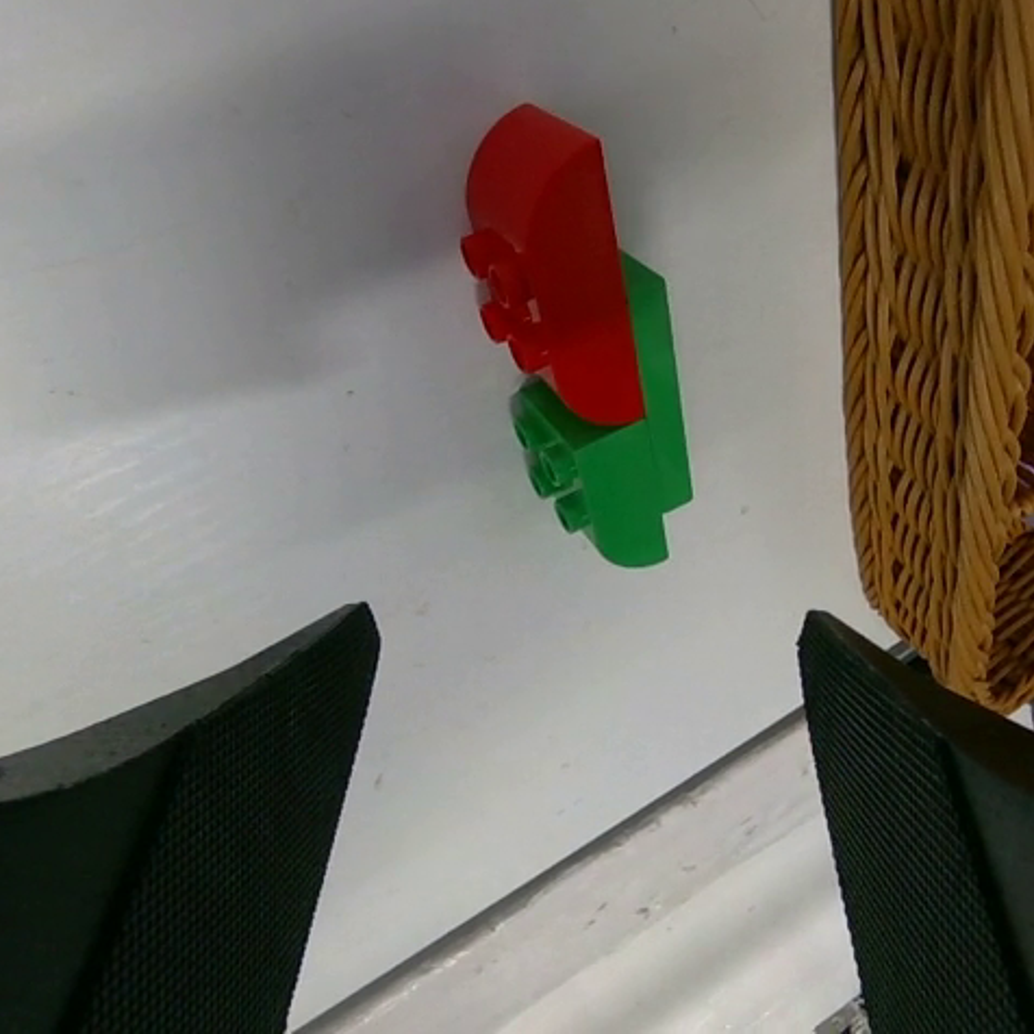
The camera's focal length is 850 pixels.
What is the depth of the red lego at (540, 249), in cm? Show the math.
Real size: about 5.9 cm
Opposite edges: (518, 108), (565, 404)
Apparent size = sqrt((565 - 518)^2 + (404 - 108)^2) = 300 px
Depth = focal length * real size / apparent size = 850 * 5.9 / 300 = 16.7 cm
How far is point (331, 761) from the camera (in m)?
0.13
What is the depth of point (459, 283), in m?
0.19
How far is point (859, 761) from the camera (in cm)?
11.1
